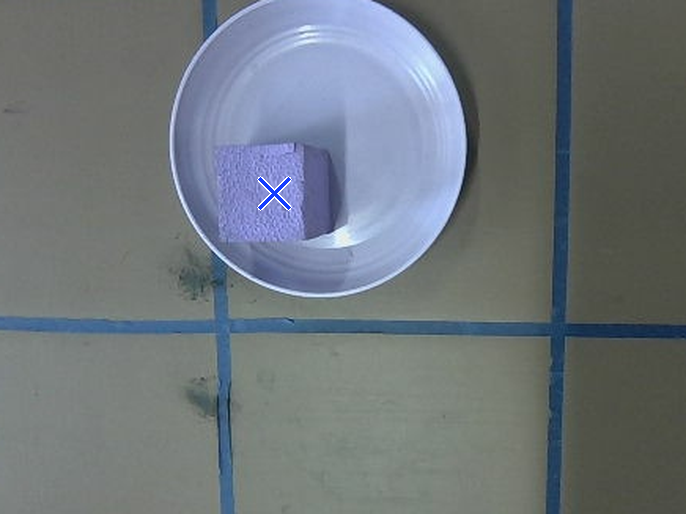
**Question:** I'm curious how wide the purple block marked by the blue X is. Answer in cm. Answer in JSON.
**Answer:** {"value_cm": 7.3}

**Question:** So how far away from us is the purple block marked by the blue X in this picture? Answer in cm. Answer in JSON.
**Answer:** {"value_cm": 44.5}

